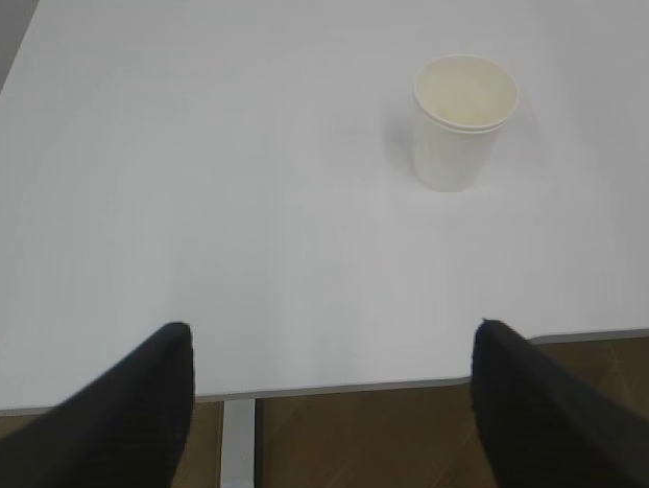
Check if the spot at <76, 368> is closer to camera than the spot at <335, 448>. yes
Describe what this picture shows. A white cup stands on a plain white table above a brown floor, with two dark gripper fingers reaching in from the bottom of the view.
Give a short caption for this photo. White cup on a white table
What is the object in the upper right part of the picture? A white cup
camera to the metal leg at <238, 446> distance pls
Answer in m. 1.008
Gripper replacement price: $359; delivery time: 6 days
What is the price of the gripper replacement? The gripper replacement costs $359.
